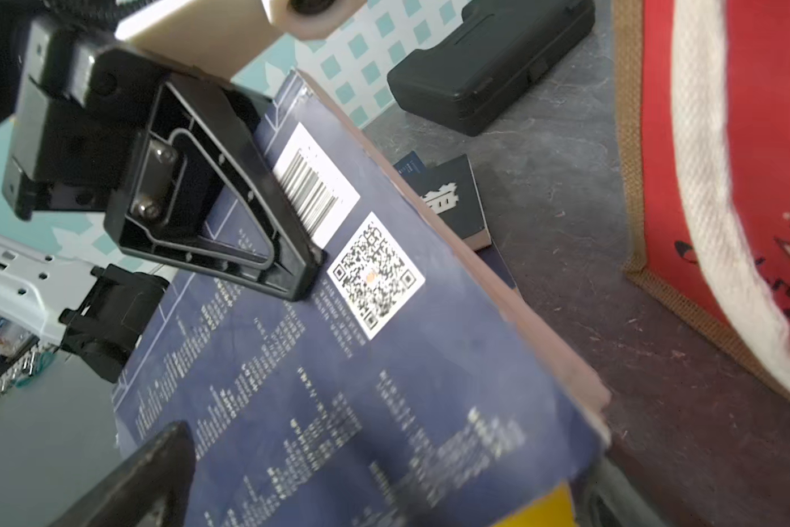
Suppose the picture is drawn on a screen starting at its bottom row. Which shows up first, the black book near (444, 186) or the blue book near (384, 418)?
the blue book
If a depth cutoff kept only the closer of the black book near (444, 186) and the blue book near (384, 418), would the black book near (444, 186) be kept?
no
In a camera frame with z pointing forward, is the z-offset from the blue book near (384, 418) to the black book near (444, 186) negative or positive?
positive
